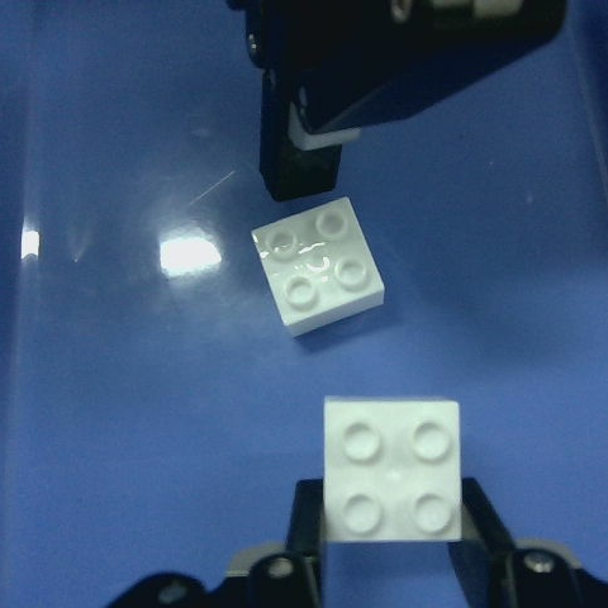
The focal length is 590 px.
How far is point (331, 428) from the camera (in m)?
0.14
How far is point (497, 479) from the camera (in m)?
0.18
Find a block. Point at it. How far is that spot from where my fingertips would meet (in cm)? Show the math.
Where the fingertips would meet: pixel (387, 516), depth ≈ 16.0 cm
Block: pixel (390, 484), depth ≈ 13.3 cm
Ahead = object depth − fingertip depth = 13.3 − 16.0 = -2.7 cm
Right of the fingertips ≈ -0.1 cm
Down from the fingertips ≈ -1.7 cm
Total distance = √(ahead² + right² + down²) = √((-2.7)² + (-0.1)² + (-1.7)²) = 3.2 cm
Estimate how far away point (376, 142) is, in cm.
20.4
